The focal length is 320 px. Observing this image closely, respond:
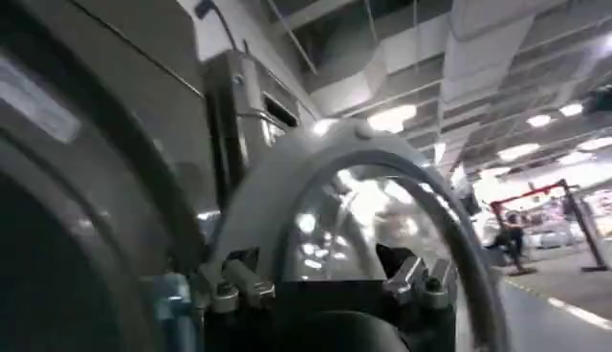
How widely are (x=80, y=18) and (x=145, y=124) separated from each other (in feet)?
0.328

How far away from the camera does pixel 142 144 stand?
29.6 centimetres

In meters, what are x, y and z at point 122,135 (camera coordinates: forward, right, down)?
(0.284, -0.166, -0.040)

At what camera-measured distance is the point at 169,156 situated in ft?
1.052

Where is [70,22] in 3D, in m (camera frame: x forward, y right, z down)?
(0.259, -0.196, -0.130)

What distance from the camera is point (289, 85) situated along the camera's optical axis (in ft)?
14.351

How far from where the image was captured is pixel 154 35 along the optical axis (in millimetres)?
364

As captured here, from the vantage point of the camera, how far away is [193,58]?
43.3 centimetres

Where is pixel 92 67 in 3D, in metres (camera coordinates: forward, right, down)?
(0.266, -0.182, -0.096)

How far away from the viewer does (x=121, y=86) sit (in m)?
0.291

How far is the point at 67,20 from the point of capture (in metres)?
0.257

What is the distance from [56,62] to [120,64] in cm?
5.7

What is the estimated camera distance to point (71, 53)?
251mm

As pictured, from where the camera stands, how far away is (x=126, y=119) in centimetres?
28.7
